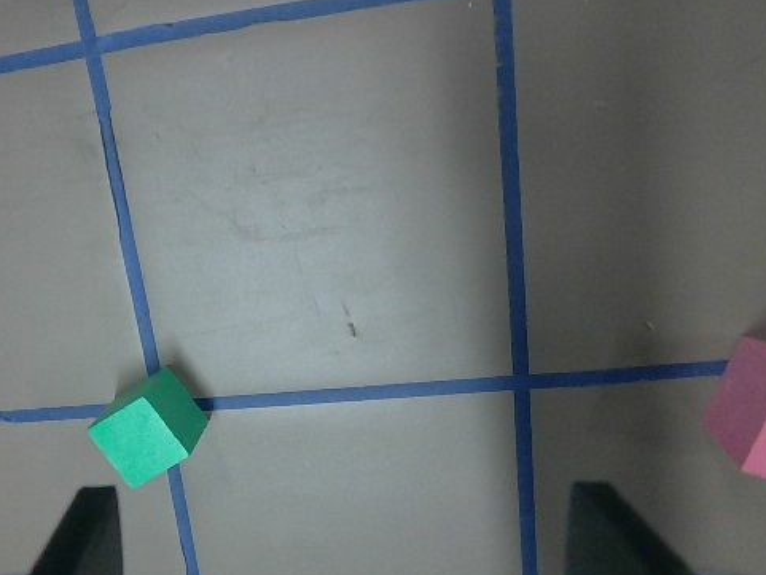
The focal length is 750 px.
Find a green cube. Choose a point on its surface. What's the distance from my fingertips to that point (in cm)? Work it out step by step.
Where the fingertips would meet: pixel (342, 496), depth ~ 15.9 cm
Green cube: pixel (152, 427), depth ~ 45.8 cm
Forward = object depth - fingertip depth = 45.8 - 15.9 = 29.9 cm
Right of the fingertips ~ -9.6 cm
Down from the fingertips ~ 3.1 cm
Distance = sqrt(forward**2 + right**2 + down**2) = sqrt(29.9**2 + (-9.6)**2 + 3.1**2) = 31.6 cm
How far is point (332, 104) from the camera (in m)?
0.435
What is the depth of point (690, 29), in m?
0.395
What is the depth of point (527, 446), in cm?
48.1
